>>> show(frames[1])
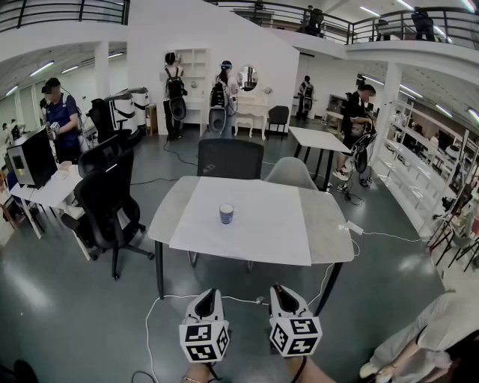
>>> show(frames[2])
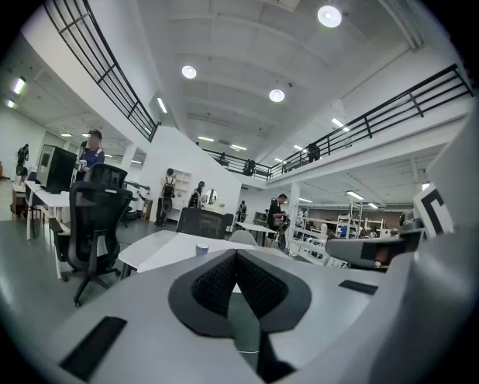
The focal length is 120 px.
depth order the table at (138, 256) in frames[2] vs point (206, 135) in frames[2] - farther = point (206, 135) in frames[2]
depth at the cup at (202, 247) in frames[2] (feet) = 2.0
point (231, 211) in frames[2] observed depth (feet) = 13.0
